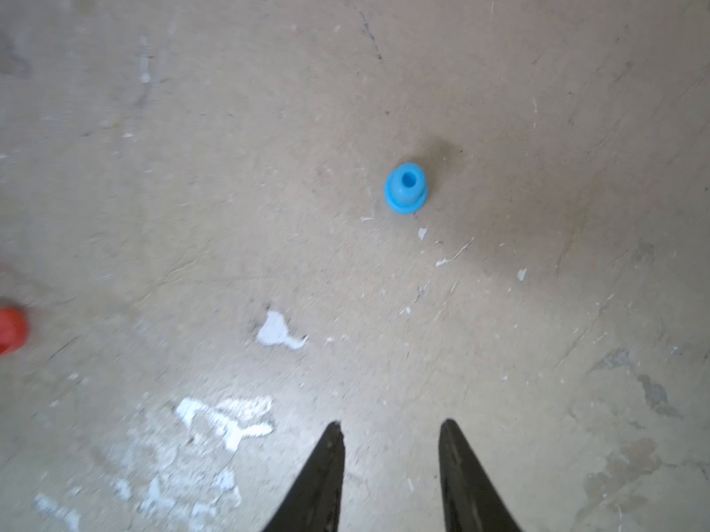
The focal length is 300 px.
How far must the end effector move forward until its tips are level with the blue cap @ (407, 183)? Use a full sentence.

The approach-axis offset between the TCP and the blue cap @ (407, 183) is 0.101 m.

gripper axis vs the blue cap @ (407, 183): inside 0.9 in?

no

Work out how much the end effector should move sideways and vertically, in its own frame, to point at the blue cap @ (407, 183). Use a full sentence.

Aligning the claw with the blue cap @ (407, 183) in the gripper frame takes 0.008 m to the right and 0.053 m up.

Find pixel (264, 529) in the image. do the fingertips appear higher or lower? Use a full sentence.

In the image, the fingertips appear higher than pixel (264, 529).

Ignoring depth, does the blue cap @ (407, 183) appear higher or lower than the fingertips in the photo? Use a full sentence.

In the photo, the blue cap @ (407, 183) appears higher than the fingertips.

